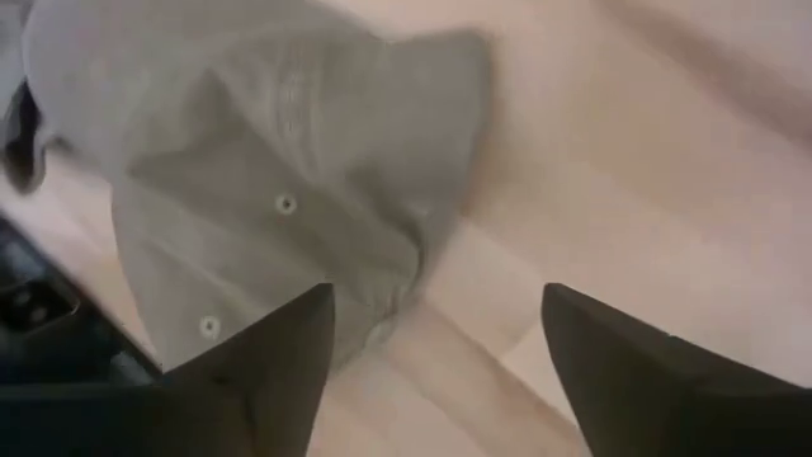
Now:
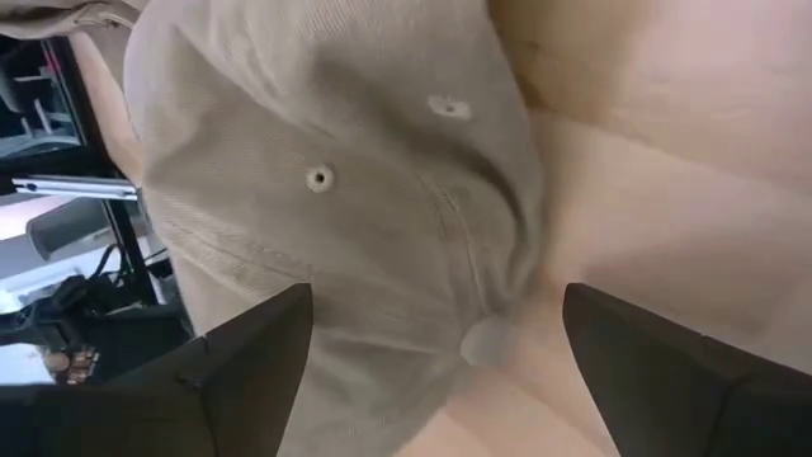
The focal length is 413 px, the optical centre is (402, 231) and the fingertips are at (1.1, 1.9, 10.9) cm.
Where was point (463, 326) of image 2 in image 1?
[374, 322]
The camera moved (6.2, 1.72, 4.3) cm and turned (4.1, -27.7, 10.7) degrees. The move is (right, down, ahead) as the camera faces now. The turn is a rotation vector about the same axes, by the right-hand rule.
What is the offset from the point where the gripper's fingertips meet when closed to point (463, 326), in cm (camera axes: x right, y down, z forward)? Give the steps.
Match in image 1: (374, 322)
Lens distortion: small
Corrected for the turn = (374, 322) rotated by (-4.1, 27.7, -10.7) degrees = (609, 349)
Shift in x = 609 - 463 = 146 px
Pixels from centre = 609 - 402 = 207 px
Depth = (focal length * move right - pixels from centre * move ahead) / shift = (413 * 6.2 - 207 * 4.3) / 146 = (2560.6 - 890.1) / 146 = 1670.5 / 146 = 11.4 cm
Right of the camera = (x - centre x) * depth / focal length = (463 - 402) * 11.4 / 413 = 1.7 cm
Down from the camera = (y - centre y) * depth / focal length = (326 - 231) * 11.4 / 413 = 2.6 cm
Offset = (right, down, depth) - fingertips = (1.7, 2.6, 11.4) - (1.1, 1.9, 10.9) = (0.6, 0.7, 0.5) cm
Between the fingers? yes
